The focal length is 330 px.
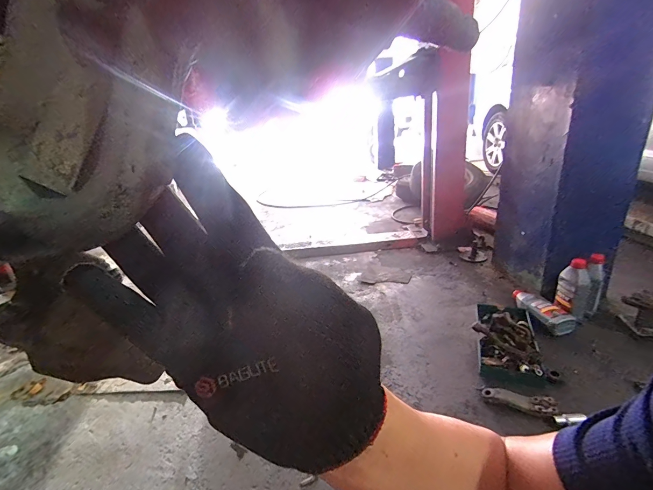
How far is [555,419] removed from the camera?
2.867ft

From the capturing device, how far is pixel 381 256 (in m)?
2.047

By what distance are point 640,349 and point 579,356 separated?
232 mm

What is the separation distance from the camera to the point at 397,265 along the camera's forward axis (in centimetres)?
192.7

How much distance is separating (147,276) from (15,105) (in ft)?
0.281

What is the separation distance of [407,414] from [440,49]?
5.460 ft

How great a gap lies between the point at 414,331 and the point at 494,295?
0.454 m

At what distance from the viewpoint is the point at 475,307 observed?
1379 mm

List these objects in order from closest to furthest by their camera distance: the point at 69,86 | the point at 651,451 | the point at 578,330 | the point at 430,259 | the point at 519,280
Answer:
1. the point at 69,86
2. the point at 651,451
3. the point at 578,330
4. the point at 519,280
5. the point at 430,259

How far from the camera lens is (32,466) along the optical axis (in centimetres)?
94.1

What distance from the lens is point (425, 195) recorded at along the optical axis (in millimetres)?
2237

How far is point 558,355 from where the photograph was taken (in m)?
1.077

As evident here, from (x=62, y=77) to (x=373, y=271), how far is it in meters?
1.809

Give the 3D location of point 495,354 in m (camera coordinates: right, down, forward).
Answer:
(0.568, 0.365, 1.094)

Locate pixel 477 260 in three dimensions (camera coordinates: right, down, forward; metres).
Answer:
(0.861, 0.091, 1.861)

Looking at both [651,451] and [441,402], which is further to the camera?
[441,402]

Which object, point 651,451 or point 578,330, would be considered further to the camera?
point 578,330

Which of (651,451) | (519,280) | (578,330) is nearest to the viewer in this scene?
(651,451)

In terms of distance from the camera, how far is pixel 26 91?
0.406 feet

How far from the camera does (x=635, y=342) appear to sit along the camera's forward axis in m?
1.138

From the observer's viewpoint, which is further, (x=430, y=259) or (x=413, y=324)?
(x=430, y=259)

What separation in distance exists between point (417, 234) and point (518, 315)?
3.738 ft

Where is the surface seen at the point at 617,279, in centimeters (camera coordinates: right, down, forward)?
(138.3, 16.2, 154.8)
